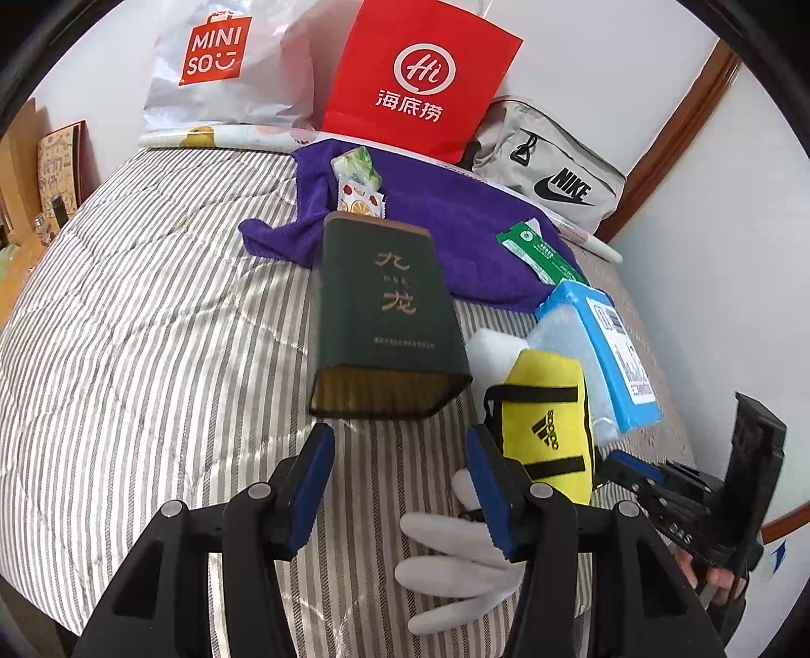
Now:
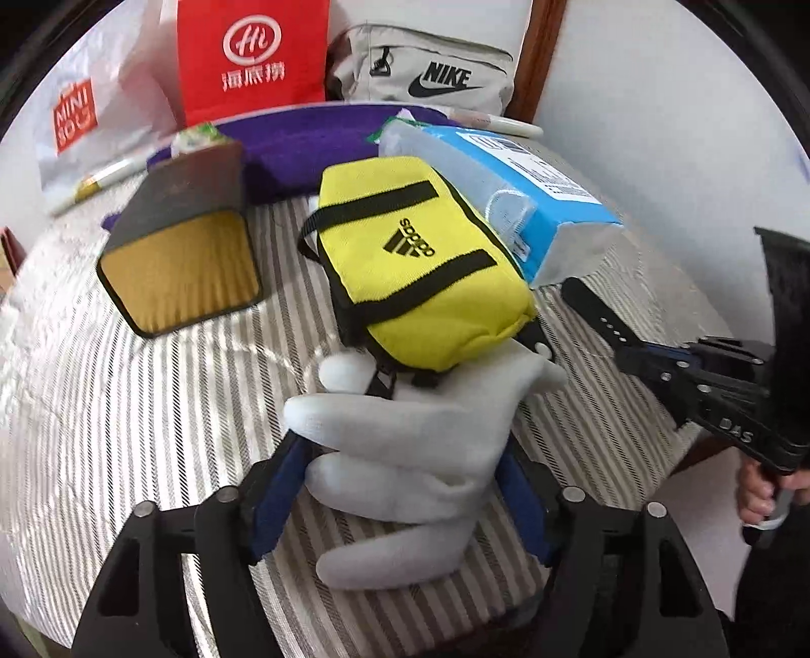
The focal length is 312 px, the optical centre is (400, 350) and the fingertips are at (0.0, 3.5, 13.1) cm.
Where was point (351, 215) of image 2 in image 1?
[524, 397]
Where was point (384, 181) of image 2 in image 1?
[553, 378]
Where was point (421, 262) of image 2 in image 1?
[548, 450]
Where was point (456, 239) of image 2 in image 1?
[572, 441]
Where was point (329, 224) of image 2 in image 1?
[509, 399]
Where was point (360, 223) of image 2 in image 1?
[526, 405]
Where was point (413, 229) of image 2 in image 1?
[552, 420]
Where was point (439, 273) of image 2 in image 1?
[554, 464]
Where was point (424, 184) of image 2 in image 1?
[573, 389]
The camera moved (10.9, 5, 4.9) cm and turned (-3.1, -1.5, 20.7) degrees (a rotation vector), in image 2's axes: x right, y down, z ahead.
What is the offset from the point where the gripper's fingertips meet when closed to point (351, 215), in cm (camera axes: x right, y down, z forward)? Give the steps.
In image 1: (524, 397)
Lens distortion: too large to triangulate
Depth ≈ 12.7 cm
Right of the camera ≈ -2.2 cm
Down from the camera ≈ -5.9 cm
Offset = (right, down, depth) - fingertips = (-2.2, -5.9, 12.7) - (0.0, 3.5, 13.1) = (-2.2, -9.4, -0.4) cm
Between the fingers? no
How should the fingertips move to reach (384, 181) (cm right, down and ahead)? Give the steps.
In image 1: (553, 378)
Lens distortion: too large to triangulate
Depth ≈ 13.0 cm
Right of the camera ≈ -0.7 cm
Down from the camera ≈ -7.8 cm
Offset = (right, down, depth) - fingertips = (-0.7, -7.8, 13.0) - (0.0, 3.5, 13.1) = (-0.7, -11.3, -0.1) cm
Between the fingers? no
